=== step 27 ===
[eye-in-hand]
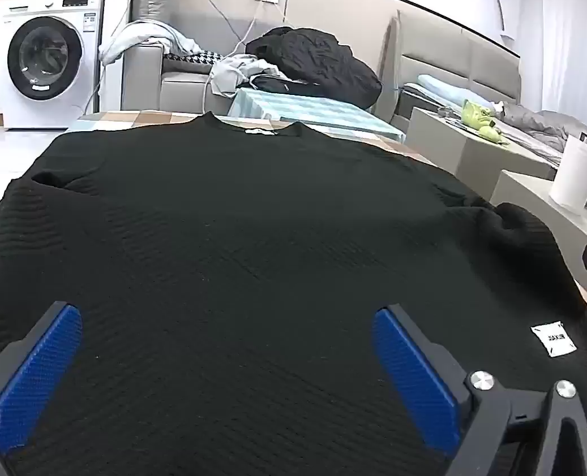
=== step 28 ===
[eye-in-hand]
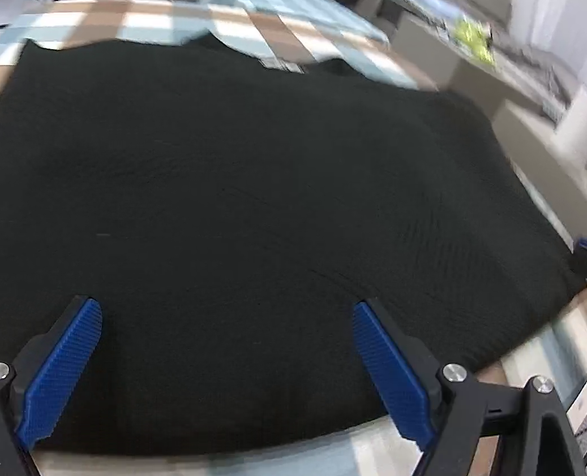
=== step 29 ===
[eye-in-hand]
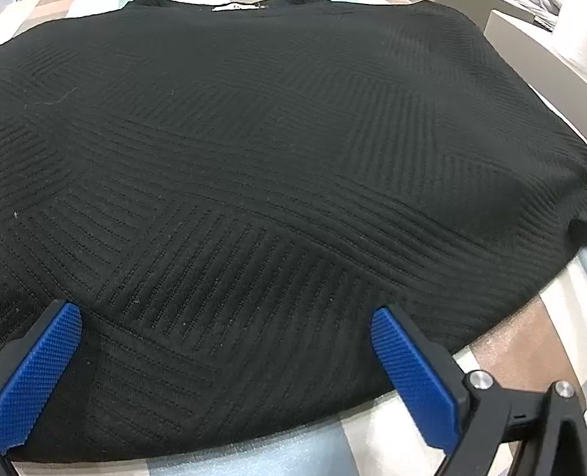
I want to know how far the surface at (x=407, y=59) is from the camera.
0.29 meters.
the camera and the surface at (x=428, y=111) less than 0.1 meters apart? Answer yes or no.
No.
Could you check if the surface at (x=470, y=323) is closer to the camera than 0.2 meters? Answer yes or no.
Yes.
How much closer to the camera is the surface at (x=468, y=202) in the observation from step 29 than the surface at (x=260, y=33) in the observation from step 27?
2.36 meters.
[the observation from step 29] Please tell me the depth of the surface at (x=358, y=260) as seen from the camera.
0.15 meters.
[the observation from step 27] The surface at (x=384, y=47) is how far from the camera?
2.87 meters.
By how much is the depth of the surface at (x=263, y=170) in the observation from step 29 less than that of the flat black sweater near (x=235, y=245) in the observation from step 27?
0.19 meters.
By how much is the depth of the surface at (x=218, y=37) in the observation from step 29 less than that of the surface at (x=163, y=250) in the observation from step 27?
0.06 meters.
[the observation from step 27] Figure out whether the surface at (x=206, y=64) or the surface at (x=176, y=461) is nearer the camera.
The surface at (x=176, y=461).
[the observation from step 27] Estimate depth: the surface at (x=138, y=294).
0.27 meters.
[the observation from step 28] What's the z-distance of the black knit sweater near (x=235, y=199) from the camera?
0.22 meters.
